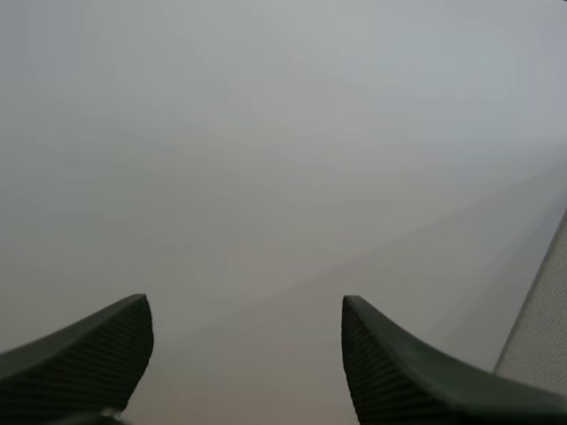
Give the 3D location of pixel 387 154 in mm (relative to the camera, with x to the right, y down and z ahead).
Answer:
(130, -78, 437)

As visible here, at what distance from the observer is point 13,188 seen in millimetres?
452

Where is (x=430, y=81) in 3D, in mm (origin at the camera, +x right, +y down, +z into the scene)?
(172, -161, 405)

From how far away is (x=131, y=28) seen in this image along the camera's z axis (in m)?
0.385

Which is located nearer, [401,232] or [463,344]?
[401,232]

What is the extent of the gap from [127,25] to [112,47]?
3.1 centimetres

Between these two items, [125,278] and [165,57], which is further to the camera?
[125,278]

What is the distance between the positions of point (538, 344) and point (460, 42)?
43.3cm

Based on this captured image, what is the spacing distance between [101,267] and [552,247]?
64.5cm

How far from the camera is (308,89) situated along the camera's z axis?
0.408 m

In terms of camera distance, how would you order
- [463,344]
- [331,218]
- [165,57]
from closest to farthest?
1. [165,57]
2. [331,218]
3. [463,344]

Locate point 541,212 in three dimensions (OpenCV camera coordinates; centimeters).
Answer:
(35.1, -0.5, 46.6)

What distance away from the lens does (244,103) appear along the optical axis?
41.3 centimetres

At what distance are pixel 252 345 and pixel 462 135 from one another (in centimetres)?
42.6

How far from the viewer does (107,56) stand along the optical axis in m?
0.395

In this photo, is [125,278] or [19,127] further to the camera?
[125,278]

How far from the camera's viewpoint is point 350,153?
436mm

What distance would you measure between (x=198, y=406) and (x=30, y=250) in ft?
1.201

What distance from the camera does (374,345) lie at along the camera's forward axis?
0.085 meters

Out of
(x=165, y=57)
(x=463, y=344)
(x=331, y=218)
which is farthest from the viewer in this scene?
(x=463, y=344)

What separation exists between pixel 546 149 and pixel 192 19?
461 millimetres

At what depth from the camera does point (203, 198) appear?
457 mm

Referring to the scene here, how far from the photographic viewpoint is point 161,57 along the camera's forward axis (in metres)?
0.395
